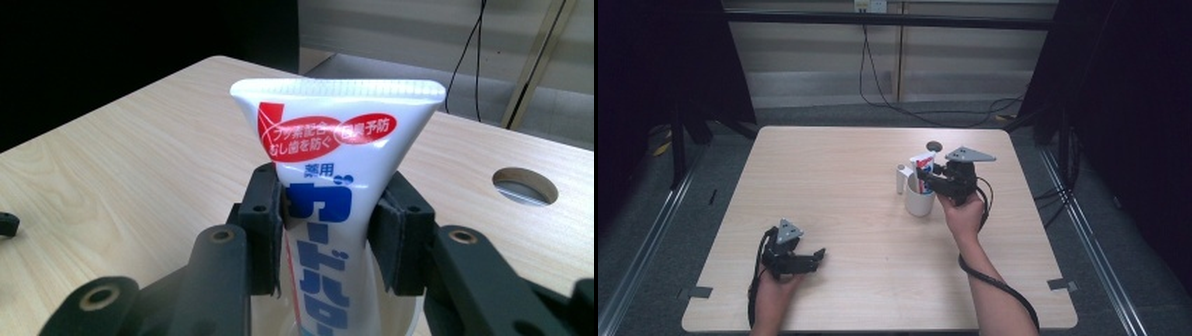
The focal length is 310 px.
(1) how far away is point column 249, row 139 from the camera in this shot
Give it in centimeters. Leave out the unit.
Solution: 37.3
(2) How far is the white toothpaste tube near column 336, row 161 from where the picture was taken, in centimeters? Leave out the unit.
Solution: 8.2
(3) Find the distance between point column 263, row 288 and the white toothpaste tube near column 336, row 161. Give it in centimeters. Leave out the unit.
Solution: 3.8
